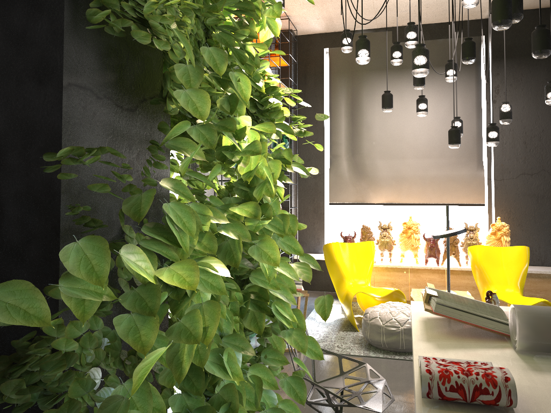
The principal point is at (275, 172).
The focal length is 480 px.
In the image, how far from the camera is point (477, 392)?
1469 millimetres

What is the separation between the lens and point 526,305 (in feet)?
6.71

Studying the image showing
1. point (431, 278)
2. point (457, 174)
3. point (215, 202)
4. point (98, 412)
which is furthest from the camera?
point (457, 174)

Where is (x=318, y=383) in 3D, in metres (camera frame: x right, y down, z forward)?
(0.24, 1.18, 2.66)

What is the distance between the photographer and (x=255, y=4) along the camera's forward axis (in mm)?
1306

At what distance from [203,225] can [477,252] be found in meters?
5.15

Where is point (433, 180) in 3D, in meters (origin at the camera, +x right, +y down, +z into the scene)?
(2.26, 0.12, 6.80)

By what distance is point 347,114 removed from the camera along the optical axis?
7186 mm

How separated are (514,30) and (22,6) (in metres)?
6.73

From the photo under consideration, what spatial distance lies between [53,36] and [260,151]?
0.51m

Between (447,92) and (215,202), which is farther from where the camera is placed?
(447,92)

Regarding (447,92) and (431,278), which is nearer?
(431,278)

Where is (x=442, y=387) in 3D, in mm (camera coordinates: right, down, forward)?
(526, 678, 1498)

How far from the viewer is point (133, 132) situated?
1.28 m

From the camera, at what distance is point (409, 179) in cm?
688

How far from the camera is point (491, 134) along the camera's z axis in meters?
4.76

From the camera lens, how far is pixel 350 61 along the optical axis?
7.18m

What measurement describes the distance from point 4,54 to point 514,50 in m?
6.70

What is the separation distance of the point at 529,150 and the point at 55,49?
652cm

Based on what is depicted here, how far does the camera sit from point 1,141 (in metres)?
1.05

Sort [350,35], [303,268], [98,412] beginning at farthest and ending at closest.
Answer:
1. [350,35]
2. [303,268]
3. [98,412]

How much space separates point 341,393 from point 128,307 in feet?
7.27

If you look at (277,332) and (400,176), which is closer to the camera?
(277,332)
